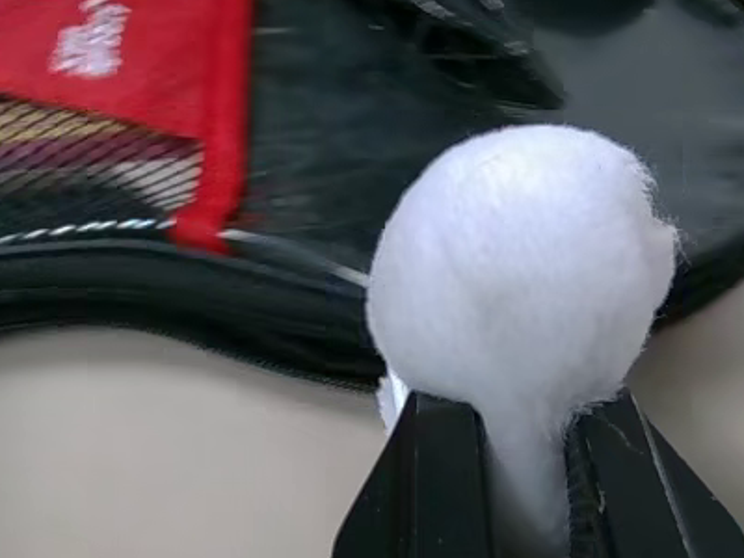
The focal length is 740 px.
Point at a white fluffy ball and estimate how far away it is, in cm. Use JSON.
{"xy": [519, 272], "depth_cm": 7.4}
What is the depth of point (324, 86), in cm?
19.0
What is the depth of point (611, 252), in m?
0.076
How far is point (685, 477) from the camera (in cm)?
6.8
